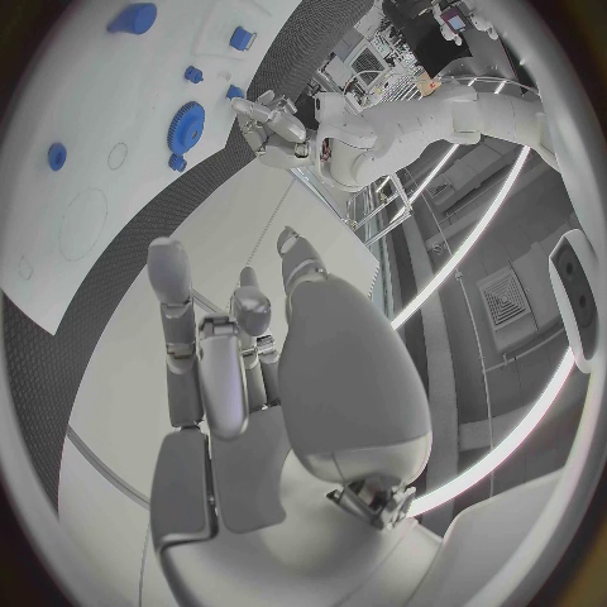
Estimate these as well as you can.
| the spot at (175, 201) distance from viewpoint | 0.7 feet |
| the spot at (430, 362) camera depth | 5.9 feet |
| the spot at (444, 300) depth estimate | 6.2 feet |
